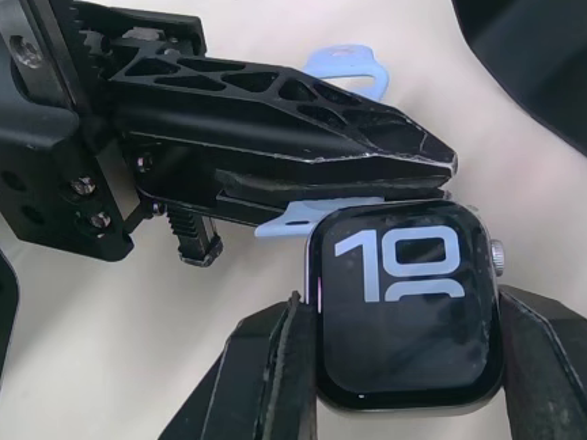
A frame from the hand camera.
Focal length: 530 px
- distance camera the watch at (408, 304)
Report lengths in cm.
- 9.5 cm
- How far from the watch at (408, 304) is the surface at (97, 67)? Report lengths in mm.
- 84 mm
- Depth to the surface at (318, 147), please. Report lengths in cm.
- 11.3 cm
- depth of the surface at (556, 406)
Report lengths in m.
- 0.064 m
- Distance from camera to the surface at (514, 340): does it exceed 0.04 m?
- yep
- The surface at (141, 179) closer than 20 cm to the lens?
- yep
